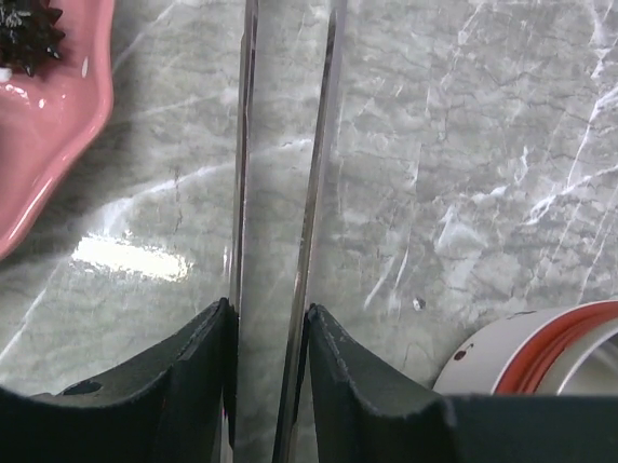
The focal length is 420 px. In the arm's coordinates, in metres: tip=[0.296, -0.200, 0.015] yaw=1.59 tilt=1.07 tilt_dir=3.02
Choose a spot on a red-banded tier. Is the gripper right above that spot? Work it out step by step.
Red-banded tier: at (545, 351)
Going straight down, the gripper lands at: (262, 313)
Error right in the picture ≈ 0.077 m
Error up in the picture ≈ -0.012 m
Picture right, in the arm's axes = (cos(yaw), sin(yaw)) = (cos(1.59), sin(1.59)) = (-0.019, 1.000)
Picture up, in the arm's axes = (-sin(yaw), cos(yaw)) = (-1.000, -0.019)
Move = error right × picture right + error up × picture up = 0.077 × (-0.019, 1.000) + (-0.012) × (-1.000, -0.019) = (0.011, 0.077) m
Goal = tip + move = (0.296, -0.200) + (0.011, 0.077) = (0.307, -0.123) m
Length of the move = √(0.011² + 0.077²) = 0.078 m
Lined up (within 0.02 m)? 0.078 ≥ 0.02, so no
